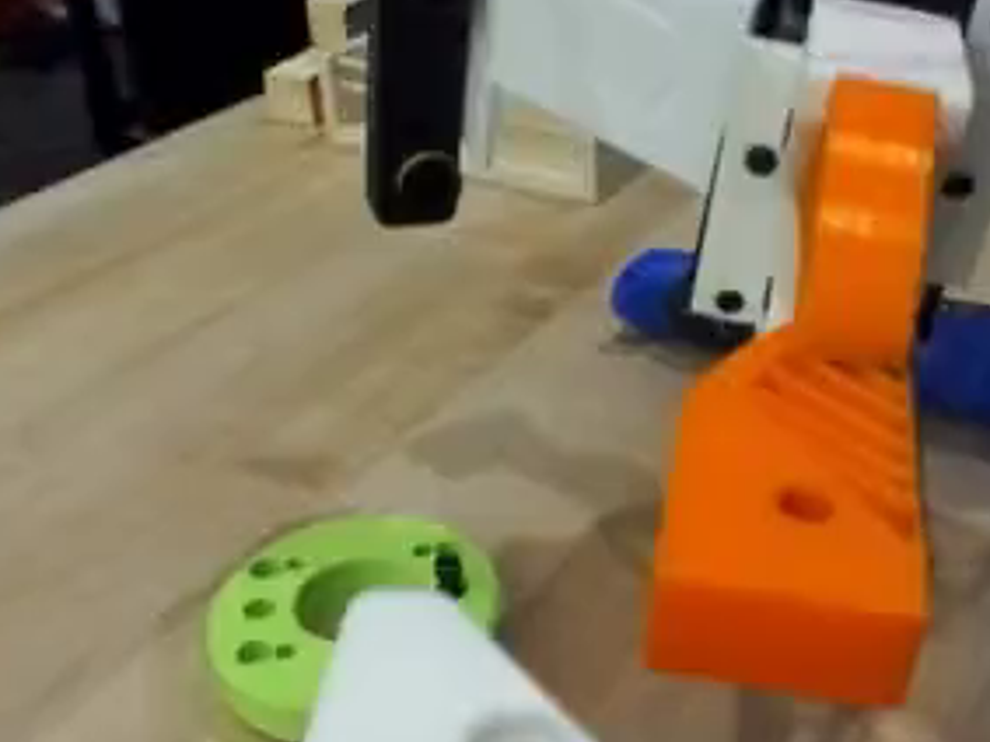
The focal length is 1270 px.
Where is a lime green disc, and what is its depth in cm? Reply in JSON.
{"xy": [344, 558], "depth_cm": 40.6}
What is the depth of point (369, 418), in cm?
50.9
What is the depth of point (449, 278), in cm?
61.0
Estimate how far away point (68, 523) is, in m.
0.452
